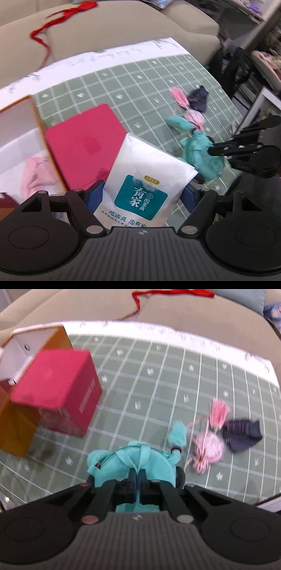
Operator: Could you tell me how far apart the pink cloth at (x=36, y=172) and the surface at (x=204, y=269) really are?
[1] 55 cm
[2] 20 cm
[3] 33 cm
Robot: [3]
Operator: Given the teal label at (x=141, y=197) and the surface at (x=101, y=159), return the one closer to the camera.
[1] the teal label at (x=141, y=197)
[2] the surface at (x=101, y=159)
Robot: [1]
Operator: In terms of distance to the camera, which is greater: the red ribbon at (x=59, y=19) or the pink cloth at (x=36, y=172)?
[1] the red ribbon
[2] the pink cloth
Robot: [1]
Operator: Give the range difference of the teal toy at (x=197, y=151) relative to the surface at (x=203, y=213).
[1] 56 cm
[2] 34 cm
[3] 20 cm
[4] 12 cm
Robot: [3]
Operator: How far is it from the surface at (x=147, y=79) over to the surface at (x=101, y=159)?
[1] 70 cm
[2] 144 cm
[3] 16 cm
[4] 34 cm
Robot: [4]
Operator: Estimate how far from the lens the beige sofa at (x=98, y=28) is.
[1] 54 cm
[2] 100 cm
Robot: [1]
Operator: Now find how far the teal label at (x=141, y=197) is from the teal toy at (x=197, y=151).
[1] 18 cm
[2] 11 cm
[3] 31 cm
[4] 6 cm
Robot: [1]
